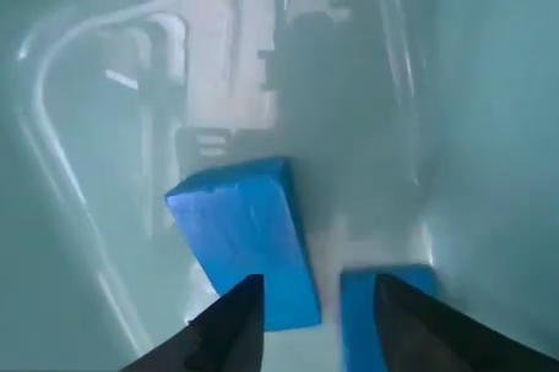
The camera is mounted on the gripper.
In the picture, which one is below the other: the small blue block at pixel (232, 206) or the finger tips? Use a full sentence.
The finger tips appear below the small blue block at pixel (232, 206) in the picture.

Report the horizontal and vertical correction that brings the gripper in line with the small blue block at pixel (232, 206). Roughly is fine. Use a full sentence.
The gripper is lined up with the small blue block at pixel (232, 206) once it moves 0.02 meters to the left and 0.02 meters up.

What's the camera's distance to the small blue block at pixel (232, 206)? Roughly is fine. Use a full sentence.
Looking through the camera, the small blue block at pixel (232, 206) is about 0.11 meters away.

